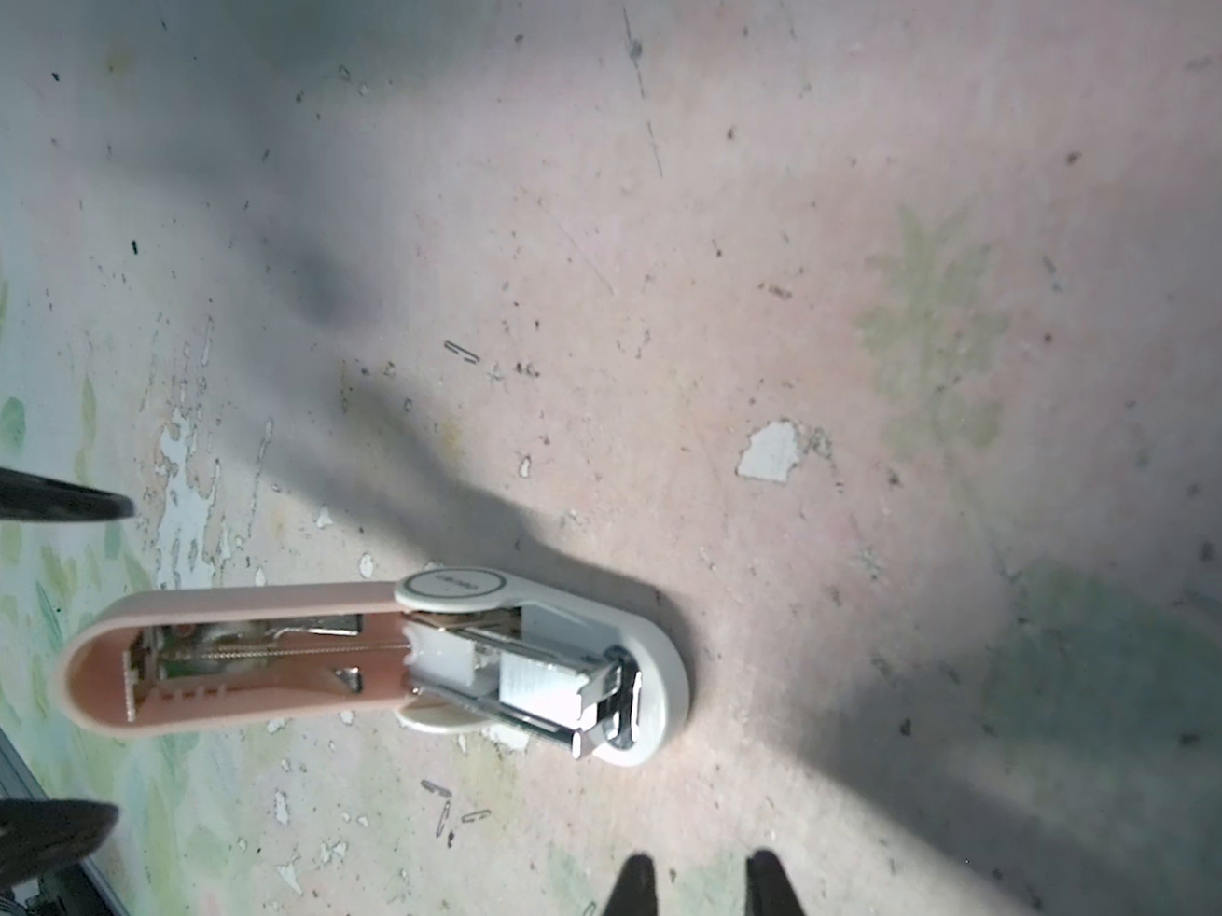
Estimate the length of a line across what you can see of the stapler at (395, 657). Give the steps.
Actual span ≈ 10.8 cm
Edge pixels: (74, 639), (686, 674)
Span in the image = sqrt((686 - 74)^2 + (674 - 639)^2) = 613 px
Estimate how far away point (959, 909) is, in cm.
10.2
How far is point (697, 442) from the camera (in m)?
0.12
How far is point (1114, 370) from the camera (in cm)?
8.3
